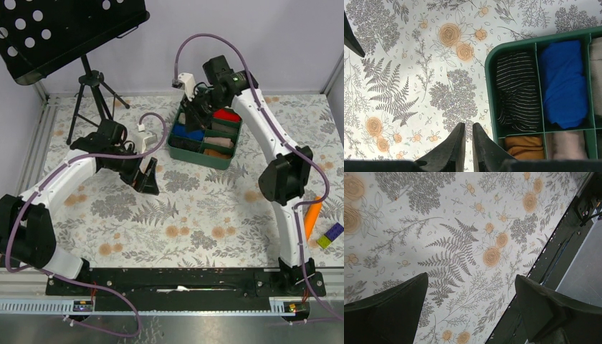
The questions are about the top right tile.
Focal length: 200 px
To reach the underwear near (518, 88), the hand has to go right.
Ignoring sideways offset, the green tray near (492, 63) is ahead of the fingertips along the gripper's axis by 116 mm.
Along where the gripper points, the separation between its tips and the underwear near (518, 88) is 92 mm.
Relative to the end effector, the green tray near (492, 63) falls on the right.
